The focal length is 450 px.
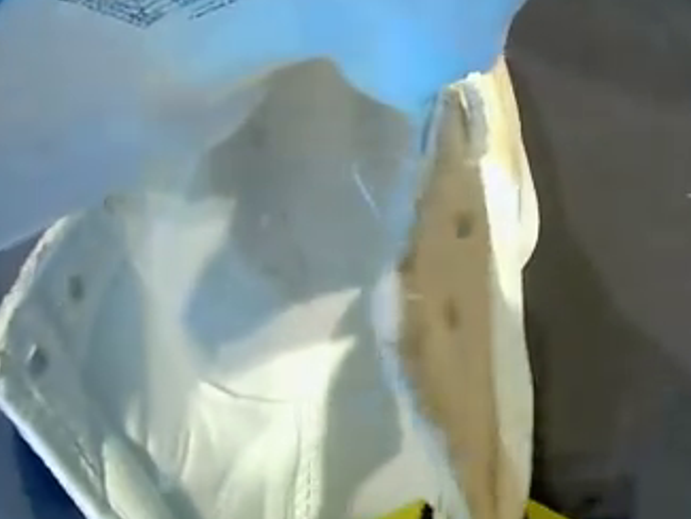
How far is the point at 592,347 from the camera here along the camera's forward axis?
13.9 centimetres

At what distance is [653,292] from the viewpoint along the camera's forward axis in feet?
0.451

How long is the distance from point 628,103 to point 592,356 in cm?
11.3

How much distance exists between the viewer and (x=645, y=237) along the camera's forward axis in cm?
14.3

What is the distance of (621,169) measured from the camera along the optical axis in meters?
0.152

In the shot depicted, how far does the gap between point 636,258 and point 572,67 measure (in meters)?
0.091

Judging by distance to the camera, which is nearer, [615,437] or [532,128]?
[615,437]

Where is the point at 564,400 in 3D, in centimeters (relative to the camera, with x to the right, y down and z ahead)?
(7.5, 4.9, 13.7)

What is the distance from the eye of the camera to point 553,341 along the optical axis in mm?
143

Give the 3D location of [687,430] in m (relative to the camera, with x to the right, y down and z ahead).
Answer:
(0.125, 0.061, 0.121)

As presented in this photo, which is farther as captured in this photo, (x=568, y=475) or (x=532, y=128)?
(x=532, y=128)

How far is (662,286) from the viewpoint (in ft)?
0.450

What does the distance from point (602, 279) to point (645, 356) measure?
0.109ft

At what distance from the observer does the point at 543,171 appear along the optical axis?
15.9 cm

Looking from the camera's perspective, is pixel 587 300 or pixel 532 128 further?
pixel 532 128

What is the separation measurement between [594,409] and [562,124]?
0.374 ft

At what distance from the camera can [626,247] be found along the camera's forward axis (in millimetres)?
144

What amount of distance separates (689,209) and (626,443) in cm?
9.9

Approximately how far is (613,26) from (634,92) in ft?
0.139

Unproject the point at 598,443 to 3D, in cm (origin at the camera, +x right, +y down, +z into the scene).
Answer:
(8.8, 6.4, 13.0)

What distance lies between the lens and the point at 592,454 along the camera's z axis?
0.129 metres
